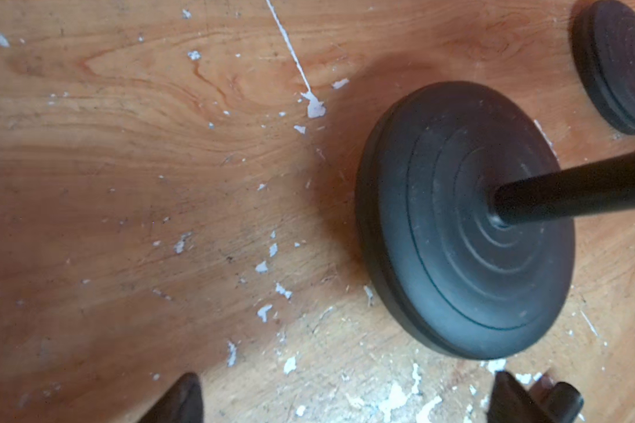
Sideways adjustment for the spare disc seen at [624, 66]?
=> 22.0 cm right
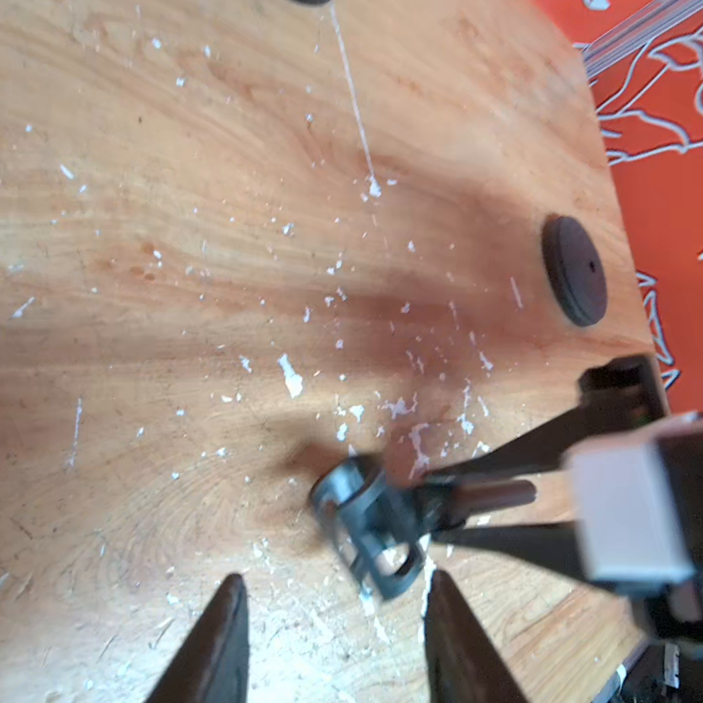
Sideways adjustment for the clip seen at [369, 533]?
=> 1.5 cm right
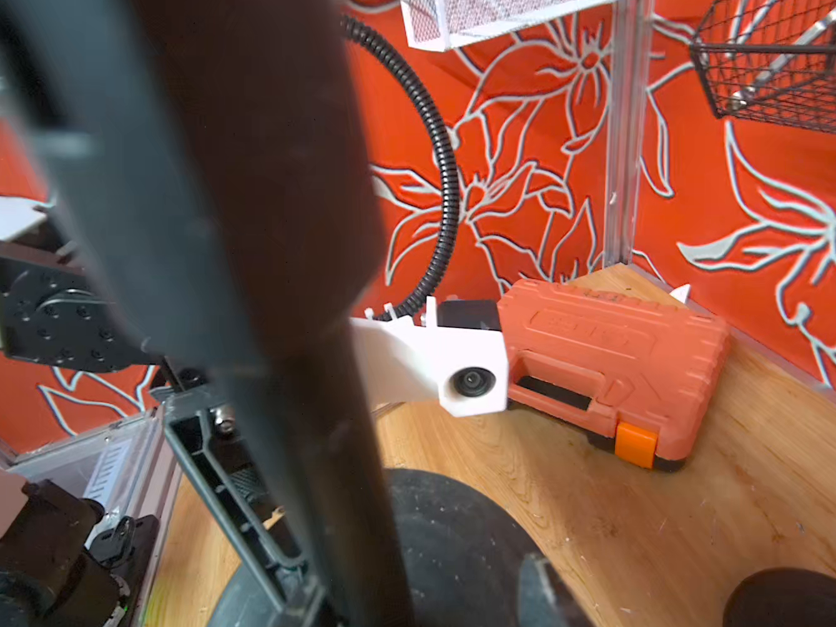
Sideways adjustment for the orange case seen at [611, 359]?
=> 19.1 cm right
